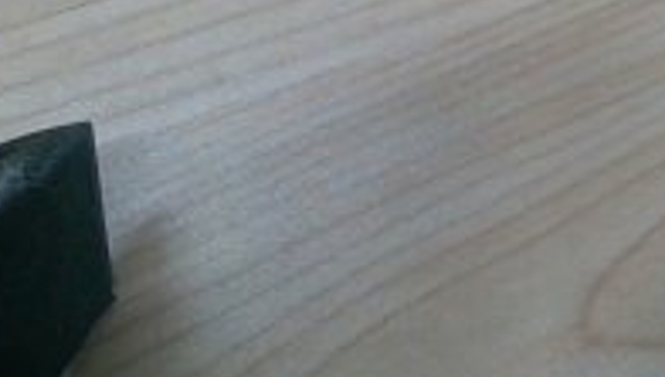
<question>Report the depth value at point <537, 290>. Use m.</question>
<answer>~0.097 meters</answer>
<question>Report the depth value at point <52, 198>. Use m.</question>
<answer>~0.078 meters</answer>
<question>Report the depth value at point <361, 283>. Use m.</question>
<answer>~0.100 meters</answer>
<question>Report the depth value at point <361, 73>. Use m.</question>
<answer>~0.110 meters</answer>
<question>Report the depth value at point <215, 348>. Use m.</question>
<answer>~0.098 meters</answer>
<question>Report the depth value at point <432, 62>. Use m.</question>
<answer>~0.110 meters</answer>
